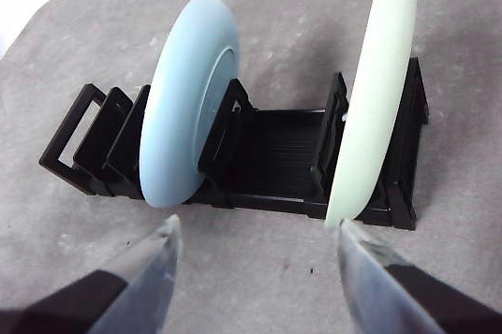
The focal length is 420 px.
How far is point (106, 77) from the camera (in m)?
0.687
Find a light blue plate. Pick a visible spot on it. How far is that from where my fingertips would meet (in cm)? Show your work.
Where the fingertips would meet: at (258, 231), depth ≈ 13.4 cm
Light blue plate: at (199, 62), depth ≈ 31.7 cm
Ahead = object depth − fingertip depth = 31.7 − 13.4 = 18.3 cm
Right of the fingertips ≈ -4.5 cm
Down from the fingertips ≈ -9.2 cm
Distance = √(ahead² + right² + down²) = √(18.3² + (-4.5)² + (-9.2)²) = 21.0 cm
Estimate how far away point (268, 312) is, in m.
0.361
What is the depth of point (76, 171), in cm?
51.4
